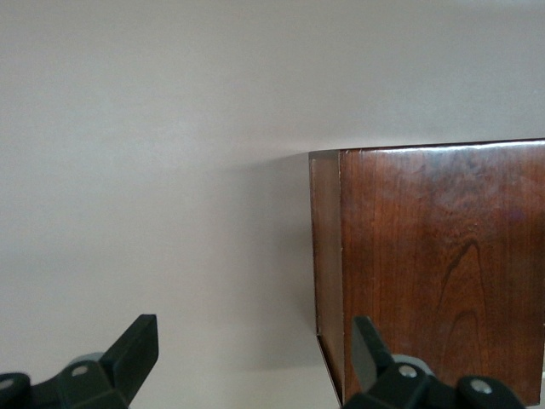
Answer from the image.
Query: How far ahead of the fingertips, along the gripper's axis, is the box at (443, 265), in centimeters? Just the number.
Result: 22.8
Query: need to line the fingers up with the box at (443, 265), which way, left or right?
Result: right
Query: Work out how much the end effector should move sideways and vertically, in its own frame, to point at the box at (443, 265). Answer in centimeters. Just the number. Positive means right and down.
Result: (21.1, 2.6)
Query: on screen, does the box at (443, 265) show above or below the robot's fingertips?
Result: above
